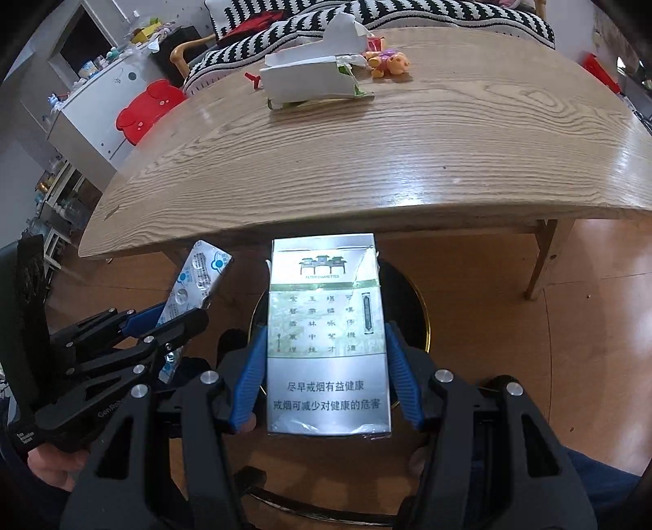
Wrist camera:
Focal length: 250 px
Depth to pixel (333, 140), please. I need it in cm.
18.1 cm
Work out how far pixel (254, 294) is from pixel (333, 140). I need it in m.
0.572 m
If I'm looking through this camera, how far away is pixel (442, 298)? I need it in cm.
51.5 cm
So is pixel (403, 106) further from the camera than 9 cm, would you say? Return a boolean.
True
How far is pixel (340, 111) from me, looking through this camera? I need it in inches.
7.9 in
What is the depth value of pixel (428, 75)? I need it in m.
0.199 m
